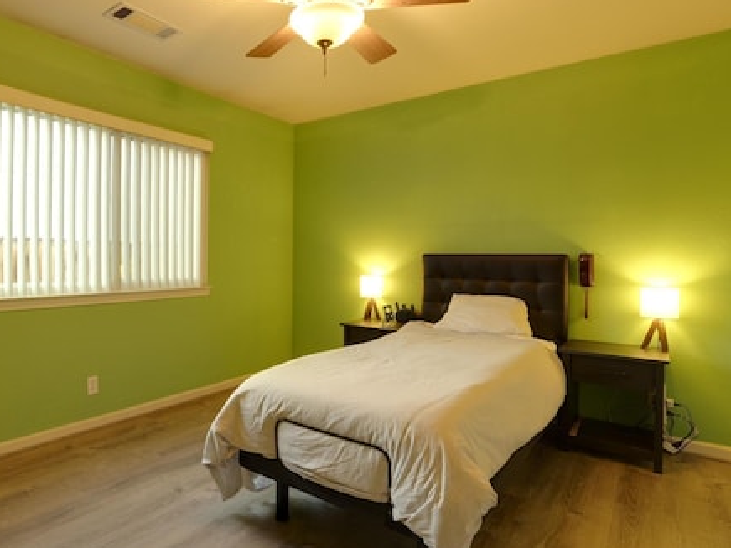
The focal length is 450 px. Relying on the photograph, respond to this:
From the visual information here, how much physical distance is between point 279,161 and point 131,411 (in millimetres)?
2746

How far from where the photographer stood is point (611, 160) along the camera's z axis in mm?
3406

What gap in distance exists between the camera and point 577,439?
3103mm

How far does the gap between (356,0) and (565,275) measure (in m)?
2.43

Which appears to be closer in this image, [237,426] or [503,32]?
[237,426]

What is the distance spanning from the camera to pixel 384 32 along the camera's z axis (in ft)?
9.20

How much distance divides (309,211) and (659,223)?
9.60 ft

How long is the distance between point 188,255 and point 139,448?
1.59 m

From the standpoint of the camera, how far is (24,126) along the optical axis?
2.52 meters

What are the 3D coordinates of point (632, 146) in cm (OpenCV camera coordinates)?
(179, -88, 334)

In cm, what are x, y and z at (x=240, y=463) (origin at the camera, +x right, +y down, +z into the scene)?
(-61, 90, 212)

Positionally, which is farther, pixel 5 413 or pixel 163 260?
pixel 163 260

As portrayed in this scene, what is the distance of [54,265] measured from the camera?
2.74m

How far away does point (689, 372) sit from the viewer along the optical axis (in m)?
3.24

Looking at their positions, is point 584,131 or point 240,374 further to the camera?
point 240,374

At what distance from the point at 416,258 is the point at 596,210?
4.62 ft

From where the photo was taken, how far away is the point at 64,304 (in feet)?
9.16

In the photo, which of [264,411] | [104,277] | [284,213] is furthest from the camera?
[284,213]

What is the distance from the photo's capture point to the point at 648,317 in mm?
3297

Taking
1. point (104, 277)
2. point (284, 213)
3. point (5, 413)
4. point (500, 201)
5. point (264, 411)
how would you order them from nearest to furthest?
point (264, 411) → point (5, 413) → point (104, 277) → point (500, 201) → point (284, 213)

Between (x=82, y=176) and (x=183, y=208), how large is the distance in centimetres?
87

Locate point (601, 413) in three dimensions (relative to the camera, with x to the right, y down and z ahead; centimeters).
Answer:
(161, 96, 345)

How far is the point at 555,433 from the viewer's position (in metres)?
3.20
